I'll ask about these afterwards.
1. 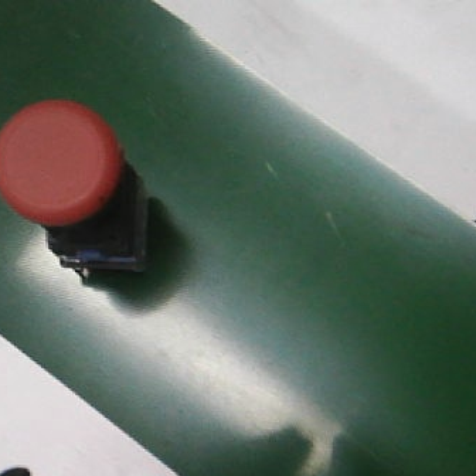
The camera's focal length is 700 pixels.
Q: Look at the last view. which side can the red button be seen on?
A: left
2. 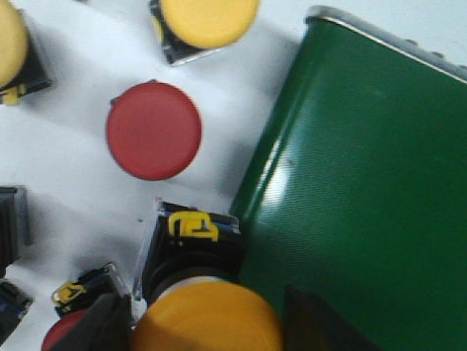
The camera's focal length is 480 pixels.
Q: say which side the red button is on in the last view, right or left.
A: left
